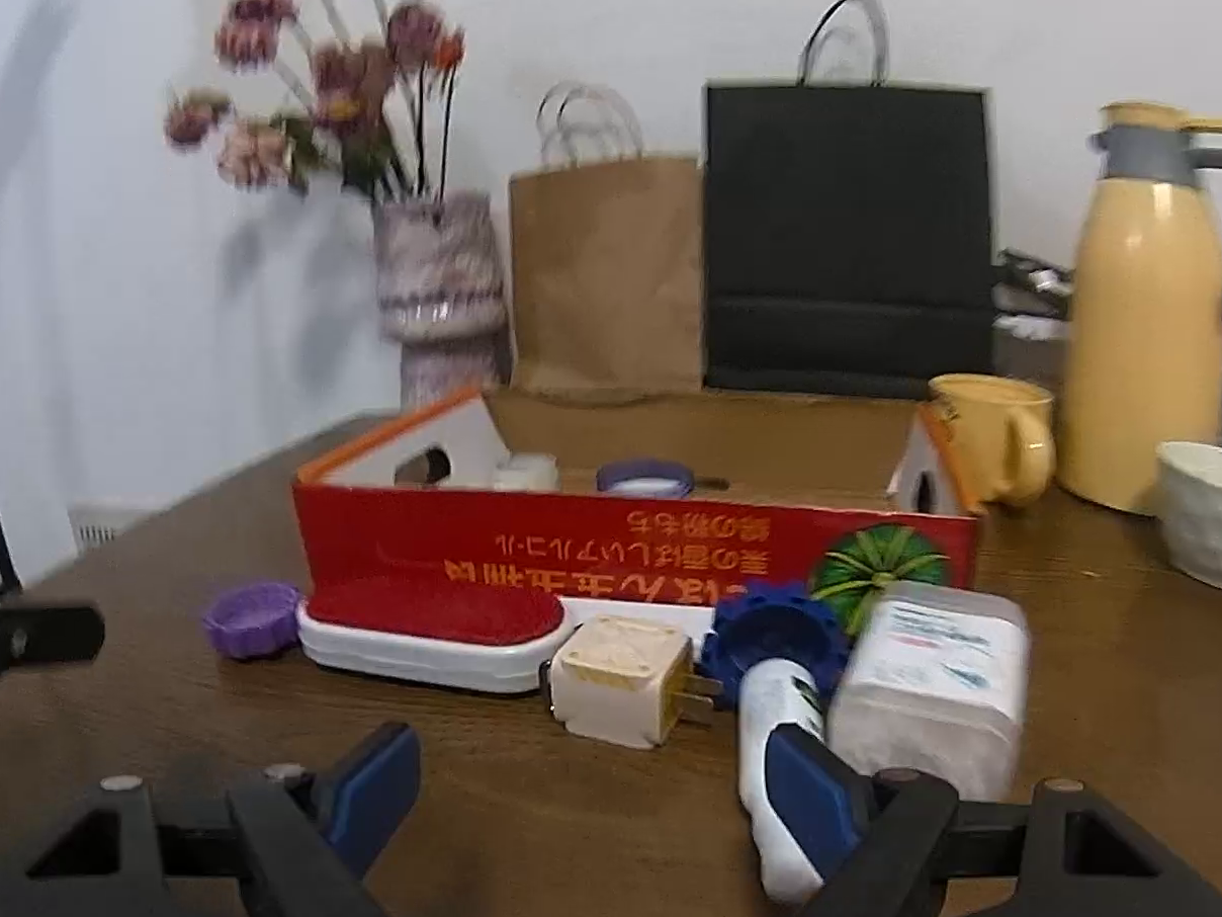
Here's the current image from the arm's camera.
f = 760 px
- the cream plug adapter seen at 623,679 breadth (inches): 2.5
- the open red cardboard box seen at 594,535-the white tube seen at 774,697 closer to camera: white tube
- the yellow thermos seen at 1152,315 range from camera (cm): 39.7
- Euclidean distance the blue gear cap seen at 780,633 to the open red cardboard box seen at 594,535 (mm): 96
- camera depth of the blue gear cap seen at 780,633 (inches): 10.5
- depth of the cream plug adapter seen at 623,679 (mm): 260
